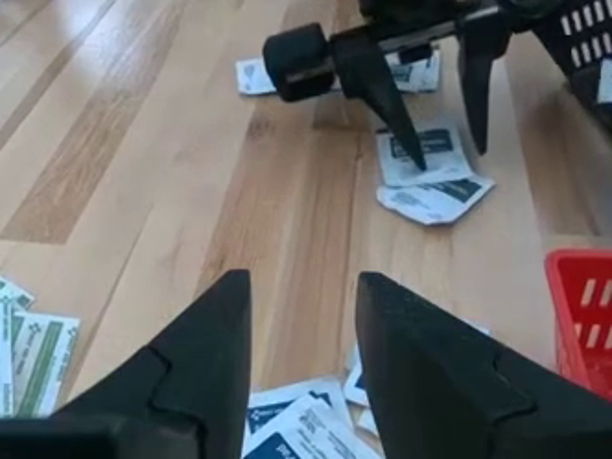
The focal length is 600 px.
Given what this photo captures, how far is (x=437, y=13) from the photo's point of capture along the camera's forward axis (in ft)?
1.132

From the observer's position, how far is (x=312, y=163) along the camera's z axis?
377mm

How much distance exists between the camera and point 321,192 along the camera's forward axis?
0.357m

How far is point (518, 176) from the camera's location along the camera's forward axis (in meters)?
0.357

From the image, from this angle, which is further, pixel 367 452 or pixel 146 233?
pixel 146 233

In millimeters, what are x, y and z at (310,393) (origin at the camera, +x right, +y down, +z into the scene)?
(1, 70, 265)

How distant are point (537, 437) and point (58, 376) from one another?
26.5cm

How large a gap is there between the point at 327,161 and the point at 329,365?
14.4cm

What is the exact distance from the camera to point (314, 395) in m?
0.264

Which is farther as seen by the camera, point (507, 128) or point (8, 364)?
point (507, 128)

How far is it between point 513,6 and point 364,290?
0.289 metres

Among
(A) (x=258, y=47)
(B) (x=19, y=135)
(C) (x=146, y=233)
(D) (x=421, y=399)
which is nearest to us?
(D) (x=421, y=399)

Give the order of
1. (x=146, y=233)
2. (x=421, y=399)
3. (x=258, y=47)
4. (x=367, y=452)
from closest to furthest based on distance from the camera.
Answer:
(x=421, y=399), (x=367, y=452), (x=146, y=233), (x=258, y=47)

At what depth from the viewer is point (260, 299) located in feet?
1.001

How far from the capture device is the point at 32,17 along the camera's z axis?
56.1 cm

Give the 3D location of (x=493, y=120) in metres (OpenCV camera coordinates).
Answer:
(0.120, -0.071, 0.395)

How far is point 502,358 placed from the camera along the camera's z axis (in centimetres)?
7.5

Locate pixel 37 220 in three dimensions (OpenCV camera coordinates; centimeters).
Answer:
(-16.6, -0.6, 35.5)

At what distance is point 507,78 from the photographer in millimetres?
427

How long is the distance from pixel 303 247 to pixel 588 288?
138 mm

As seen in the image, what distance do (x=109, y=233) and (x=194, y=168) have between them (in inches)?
2.79

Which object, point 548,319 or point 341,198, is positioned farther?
point 341,198

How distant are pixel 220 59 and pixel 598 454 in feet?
1.522
